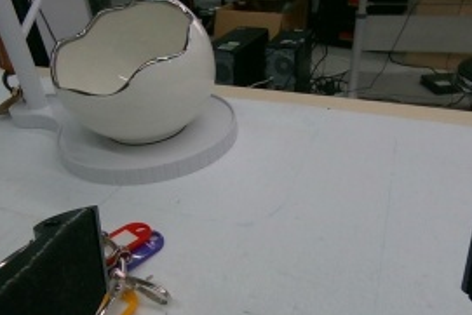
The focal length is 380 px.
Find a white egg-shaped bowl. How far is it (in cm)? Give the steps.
Location: (112, 100)
Edges: (58, 95), (211, 53)
Size in pixels = sqrt((211 - 58)**2 + (95 - 53)**2) = 159 px
True size ~ 12.2 cm
Distance = focal length * true size / size in pixels = 380 * 12.2 / 159 = 29.2 cm
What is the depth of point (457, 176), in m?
0.290
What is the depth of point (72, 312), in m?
0.077
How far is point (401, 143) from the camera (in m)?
0.333
